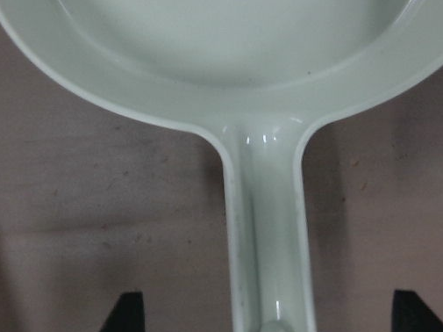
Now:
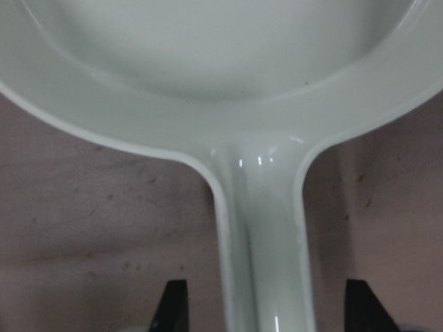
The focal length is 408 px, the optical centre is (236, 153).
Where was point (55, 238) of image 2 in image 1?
[74, 210]
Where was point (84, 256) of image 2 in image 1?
[100, 228]
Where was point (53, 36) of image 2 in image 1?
[80, 23]
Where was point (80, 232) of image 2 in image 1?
[97, 205]
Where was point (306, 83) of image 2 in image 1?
[309, 72]
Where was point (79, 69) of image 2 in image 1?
[102, 54]
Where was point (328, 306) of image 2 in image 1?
[324, 282]
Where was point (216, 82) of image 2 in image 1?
[226, 69]
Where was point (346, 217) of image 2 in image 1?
[342, 199]
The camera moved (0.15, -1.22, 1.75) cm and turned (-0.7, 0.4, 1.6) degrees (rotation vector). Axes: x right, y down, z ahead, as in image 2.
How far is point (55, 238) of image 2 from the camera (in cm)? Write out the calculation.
Match in image 1: (74, 210)
Lens distortion: small
Without the rotation = (74, 210) rotated by (0.7, -0.4, -1.6) degrees = (73, 210)
Shift in y = 210 - 238 = -28 px
Pixels from centre = 210 - 153 = 57 px
Depth = (focal length × move down - pixels from centre × move ahead) / shift = (408 × (-1.22) - 57 × 1.75) / (-28) = (-497.76 - 99.75) / (-28) = -597.51 / (-28) = 21.3 cm
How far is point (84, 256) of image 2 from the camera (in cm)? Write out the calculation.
Match in image 1: (100, 228)
Lens distortion: small
Without the rotation = (100, 228) rotated by (0.7, -0.4, -1.6) degrees = (99, 227)
Shift in y = 227 - 256 = -29 px
Pixels from centre = 227 - 153 = 74 px
Depth = (focal length × move down - pixels from centre × move ahead) / shift = (408 × (-1.22) - 74 × 1.75) / (-29) = (-497.76 - 129.5) / (-29) = -627.26 / (-29) = 21.6 cm
